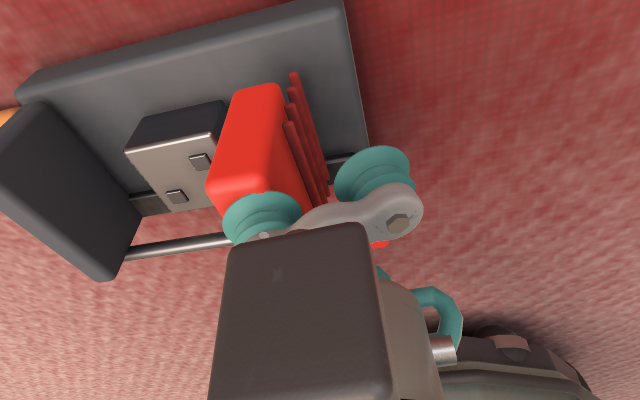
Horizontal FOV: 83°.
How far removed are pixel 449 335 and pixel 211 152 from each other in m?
0.17

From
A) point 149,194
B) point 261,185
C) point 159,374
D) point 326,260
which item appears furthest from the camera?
point 159,374

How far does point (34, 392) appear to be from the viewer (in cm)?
82.0

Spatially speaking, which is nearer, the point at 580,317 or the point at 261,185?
the point at 261,185

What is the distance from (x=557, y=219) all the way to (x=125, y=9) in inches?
16.54

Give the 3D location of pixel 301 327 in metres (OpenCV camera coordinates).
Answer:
(-0.003, 0.023, 0.064)

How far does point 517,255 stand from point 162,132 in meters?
0.40

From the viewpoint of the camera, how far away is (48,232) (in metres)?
0.22

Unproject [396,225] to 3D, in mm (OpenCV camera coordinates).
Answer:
(27, 9, 129)

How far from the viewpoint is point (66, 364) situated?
2.254 feet

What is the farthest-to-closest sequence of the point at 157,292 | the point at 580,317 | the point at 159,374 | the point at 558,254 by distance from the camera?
the point at 159,374 → the point at 580,317 → the point at 157,292 → the point at 558,254

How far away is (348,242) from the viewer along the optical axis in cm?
7.3

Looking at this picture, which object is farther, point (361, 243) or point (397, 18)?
point (397, 18)

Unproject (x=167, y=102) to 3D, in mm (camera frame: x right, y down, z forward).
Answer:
(-99, -63, 234)

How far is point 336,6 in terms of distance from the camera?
19.6 centimetres

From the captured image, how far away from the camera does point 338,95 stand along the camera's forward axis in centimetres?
23.0

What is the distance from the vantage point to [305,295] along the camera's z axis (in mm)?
68

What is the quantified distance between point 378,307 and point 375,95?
0.23 metres

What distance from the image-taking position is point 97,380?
75.6 centimetres

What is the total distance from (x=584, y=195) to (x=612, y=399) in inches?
32.18

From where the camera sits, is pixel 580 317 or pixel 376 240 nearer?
pixel 376 240

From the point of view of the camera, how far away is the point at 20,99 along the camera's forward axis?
0.23 metres

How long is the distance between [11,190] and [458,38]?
0.28 meters
